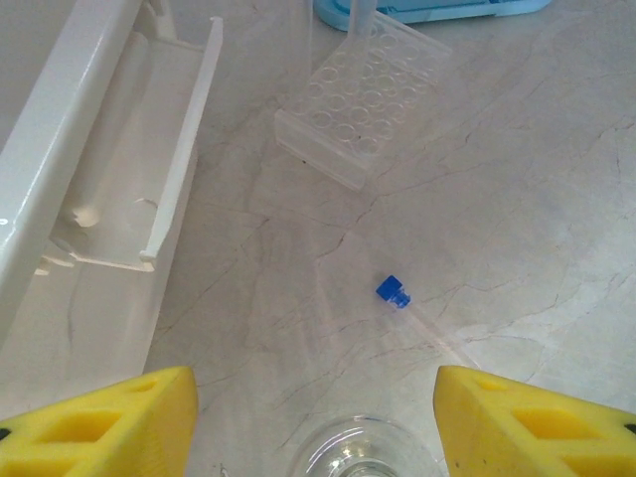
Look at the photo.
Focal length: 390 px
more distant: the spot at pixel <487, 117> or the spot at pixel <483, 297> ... the spot at pixel <487, 117>
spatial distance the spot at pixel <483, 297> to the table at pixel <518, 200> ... 8.5 centimetres
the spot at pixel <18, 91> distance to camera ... 30.4 centimetres
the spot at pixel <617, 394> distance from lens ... 24.3 centimetres
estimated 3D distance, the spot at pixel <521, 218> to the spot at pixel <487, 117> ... 9.2 centimetres
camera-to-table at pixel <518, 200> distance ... 29.3 centimetres
